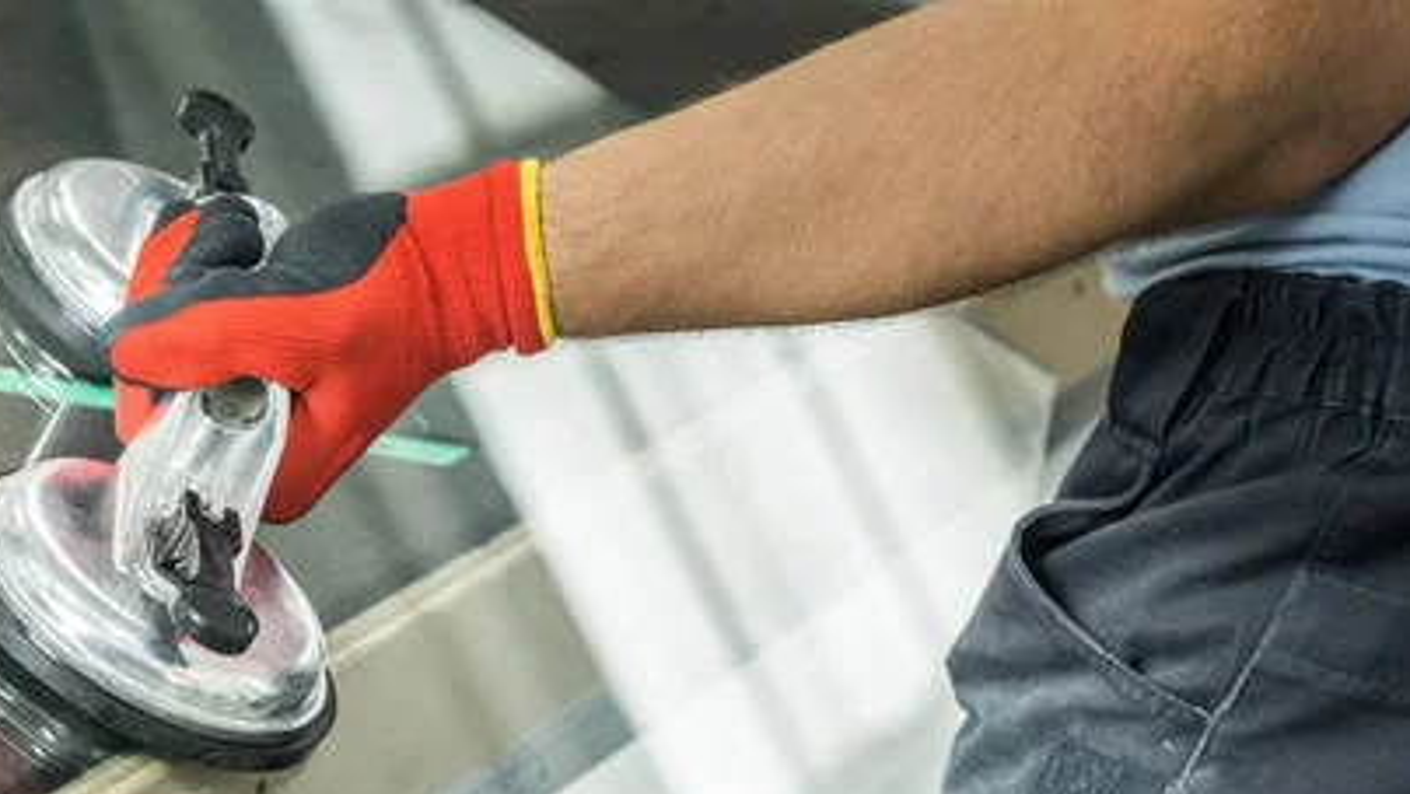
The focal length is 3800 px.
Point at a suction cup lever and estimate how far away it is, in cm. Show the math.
Position in the image: (204, 575)
Edges: (187, 491), (225, 652)
Size in pixels = √((225 − 187)² + (652 − 491)²) = 165 px
Real size ≈ 5.3 cm
Depth = focal length × real size / size in pixels = 3800 × 5.3 / 165 = 122.1 cm
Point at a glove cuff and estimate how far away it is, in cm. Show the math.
Position in the image: (484, 264)
Edges: (474, 176), (495, 351)
Size in pixels = √((495 − 474)² + (351 − 176)²) = 176 px
Real size ≈ 5.5 cm
Depth = focal length × real size / size in pixels = 3800 × 5.5 / 176 = 118.8 cm
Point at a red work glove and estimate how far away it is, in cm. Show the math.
Position in the image: (337, 313)
Edges: (113, 369), (540, 260)
Size in pixels = √((540 − 113)² + (369 − 260)²) = 441 px
Real size ≈ 13.8 cm
Depth = focal length × real size / size in pixels = 3800 × 13.8 / 441 = 118.9 cm
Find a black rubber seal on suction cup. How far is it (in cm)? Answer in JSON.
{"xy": [75, 683], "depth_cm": 119.9}
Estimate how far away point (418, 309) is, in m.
1.189
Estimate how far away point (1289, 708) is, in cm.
115.7
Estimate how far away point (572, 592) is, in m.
1.401
